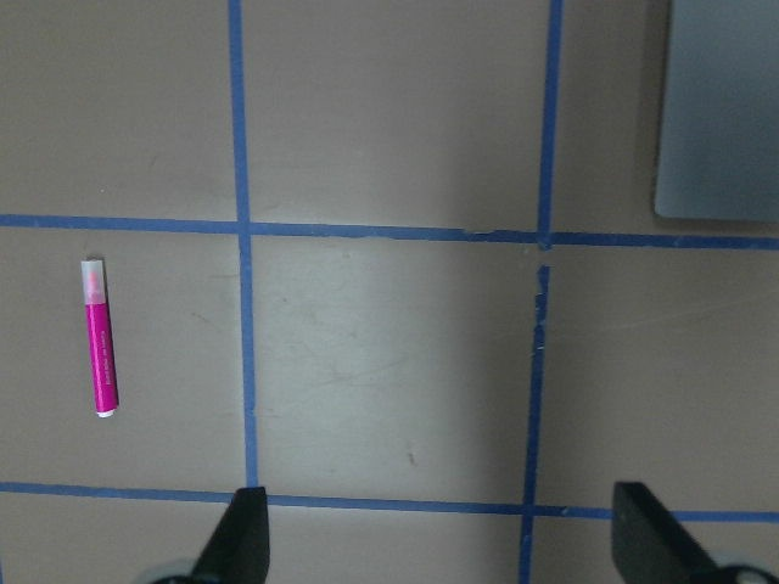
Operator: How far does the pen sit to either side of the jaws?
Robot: left: 10.1 inches
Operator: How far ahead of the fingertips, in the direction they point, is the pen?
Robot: 12.0 inches
